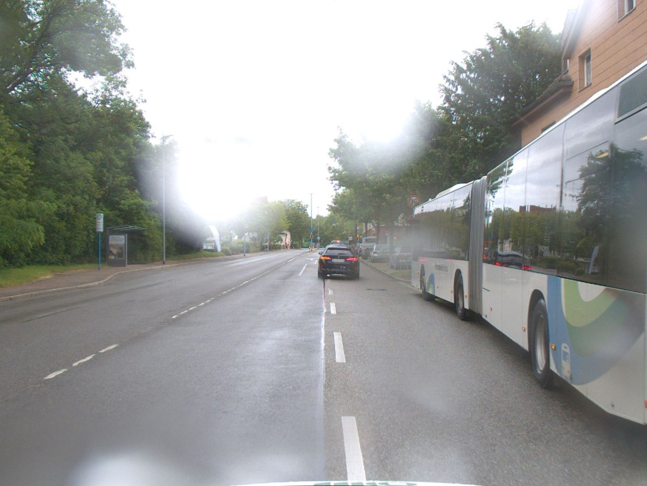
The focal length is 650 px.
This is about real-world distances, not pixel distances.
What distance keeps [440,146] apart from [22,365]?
82.4 ft

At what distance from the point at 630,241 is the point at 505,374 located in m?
3.95

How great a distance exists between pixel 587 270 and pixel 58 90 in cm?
4218

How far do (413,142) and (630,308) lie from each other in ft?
92.7

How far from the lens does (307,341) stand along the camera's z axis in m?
10.1

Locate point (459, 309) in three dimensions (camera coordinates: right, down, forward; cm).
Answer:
(289, 133, 1380)

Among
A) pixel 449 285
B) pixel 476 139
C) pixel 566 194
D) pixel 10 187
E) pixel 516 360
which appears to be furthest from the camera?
pixel 10 187

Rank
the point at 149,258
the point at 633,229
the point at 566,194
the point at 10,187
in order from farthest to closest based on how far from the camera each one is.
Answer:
1. the point at 149,258
2. the point at 10,187
3. the point at 566,194
4. the point at 633,229

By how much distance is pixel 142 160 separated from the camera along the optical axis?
5754cm

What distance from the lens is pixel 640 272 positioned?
4173 millimetres

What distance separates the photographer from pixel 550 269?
6.84 m

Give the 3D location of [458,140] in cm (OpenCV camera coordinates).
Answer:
(586, -423, 2820)

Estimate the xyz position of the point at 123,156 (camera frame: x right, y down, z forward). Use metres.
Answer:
(-17.37, -7.10, 56.84)

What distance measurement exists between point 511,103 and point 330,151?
62.6 feet

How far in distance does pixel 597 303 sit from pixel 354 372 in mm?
3089

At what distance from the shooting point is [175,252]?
67.3m

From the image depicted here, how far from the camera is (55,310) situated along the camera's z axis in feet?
49.6

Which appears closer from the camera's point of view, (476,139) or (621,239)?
(621,239)

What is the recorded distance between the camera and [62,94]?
123ft

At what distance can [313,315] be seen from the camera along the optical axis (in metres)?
13.6

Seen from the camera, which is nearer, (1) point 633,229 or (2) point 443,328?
(1) point 633,229

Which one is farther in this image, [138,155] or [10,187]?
[138,155]

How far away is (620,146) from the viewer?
412cm
